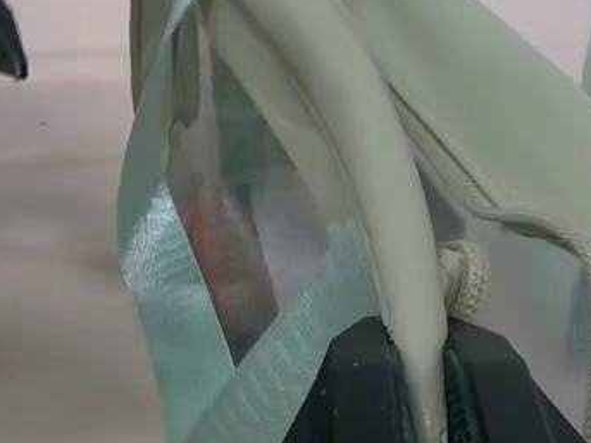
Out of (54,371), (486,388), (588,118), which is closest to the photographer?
(486,388)

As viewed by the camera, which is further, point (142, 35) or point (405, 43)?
point (142, 35)

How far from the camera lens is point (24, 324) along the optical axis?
271 mm

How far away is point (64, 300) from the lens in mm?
283

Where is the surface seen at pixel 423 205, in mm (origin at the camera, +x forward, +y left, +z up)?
(95, -18, 2)

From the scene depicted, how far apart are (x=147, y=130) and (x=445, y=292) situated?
13.6cm

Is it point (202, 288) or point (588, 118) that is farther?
point (202, 288)

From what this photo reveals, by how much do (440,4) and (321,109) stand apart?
0.197 feet

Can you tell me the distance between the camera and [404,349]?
0.262ft

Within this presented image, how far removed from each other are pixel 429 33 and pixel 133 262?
109 millimetres

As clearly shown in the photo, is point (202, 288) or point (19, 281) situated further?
point (19, 281)

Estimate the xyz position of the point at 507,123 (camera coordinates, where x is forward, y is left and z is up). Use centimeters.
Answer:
(12.7, -4.0, 1.9)

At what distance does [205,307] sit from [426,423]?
0.369ft

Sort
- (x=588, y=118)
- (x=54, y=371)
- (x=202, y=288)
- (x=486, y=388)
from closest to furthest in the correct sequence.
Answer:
(x=486, y=388)
(x=588, y=118)
(x=202, y=288)
(x=54, y=371)

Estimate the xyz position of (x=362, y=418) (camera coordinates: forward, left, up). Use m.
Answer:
(0.067, -0.007, -0.020)

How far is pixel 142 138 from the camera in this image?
0.675ft

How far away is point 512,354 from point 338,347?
0.020m

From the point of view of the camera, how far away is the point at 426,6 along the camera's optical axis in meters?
0.158

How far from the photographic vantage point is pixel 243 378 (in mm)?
128

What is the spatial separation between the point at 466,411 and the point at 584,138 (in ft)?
0.237

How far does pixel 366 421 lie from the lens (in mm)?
66

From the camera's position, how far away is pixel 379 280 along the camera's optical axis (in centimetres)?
8.9

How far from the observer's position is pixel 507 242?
0.105 m
